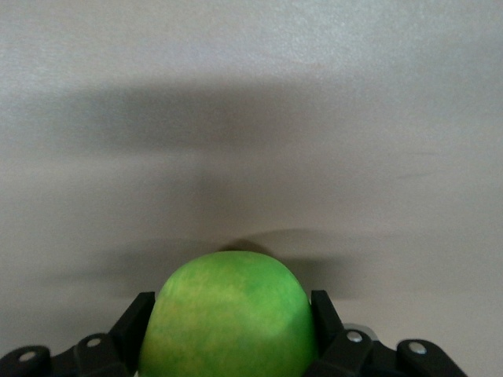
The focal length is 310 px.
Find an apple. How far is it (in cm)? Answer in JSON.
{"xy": [231, 316], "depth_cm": 11.2}
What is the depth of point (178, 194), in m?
0.153
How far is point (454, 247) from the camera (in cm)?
15.7
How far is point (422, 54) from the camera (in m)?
0.127
